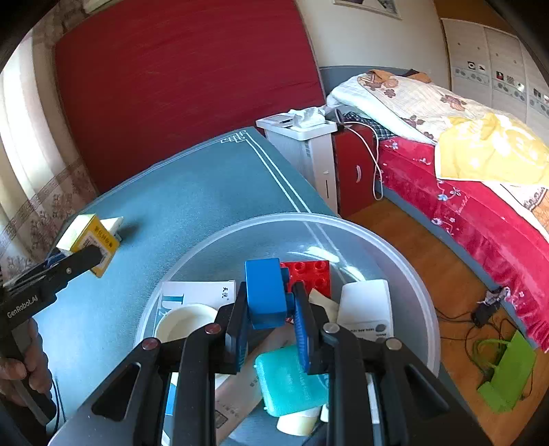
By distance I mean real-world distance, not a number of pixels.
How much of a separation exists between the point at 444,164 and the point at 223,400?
3.877 ft

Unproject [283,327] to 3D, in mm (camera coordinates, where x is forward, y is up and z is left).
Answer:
(125, -58, -9)

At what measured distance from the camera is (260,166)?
0.35 metres

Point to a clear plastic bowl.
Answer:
(405,271)

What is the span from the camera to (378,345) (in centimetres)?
6.9

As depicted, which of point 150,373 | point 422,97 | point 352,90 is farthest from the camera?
point 352,90

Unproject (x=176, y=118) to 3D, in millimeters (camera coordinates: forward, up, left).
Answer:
(1020, 694, 556)

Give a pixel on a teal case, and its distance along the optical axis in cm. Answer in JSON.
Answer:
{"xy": [290, 381], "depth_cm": 8.8}

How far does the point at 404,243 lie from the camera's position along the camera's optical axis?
3.218 ft

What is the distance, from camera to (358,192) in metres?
1.13

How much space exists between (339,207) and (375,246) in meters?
1.04

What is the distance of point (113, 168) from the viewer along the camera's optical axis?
995 mm

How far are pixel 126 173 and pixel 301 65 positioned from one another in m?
1.37

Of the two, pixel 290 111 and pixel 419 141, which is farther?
pixel 290 111

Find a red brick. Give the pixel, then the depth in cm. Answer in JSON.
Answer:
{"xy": [312, 273], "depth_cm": 16.1}

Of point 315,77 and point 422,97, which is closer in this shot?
point 422,97

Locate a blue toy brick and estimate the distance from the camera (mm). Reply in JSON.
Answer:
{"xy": [266, 292], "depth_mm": 105}

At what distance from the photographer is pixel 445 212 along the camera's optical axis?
78.8cm

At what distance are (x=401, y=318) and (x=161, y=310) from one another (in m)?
0.18

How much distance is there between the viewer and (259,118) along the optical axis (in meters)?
1.22

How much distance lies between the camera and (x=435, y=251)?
878 mm
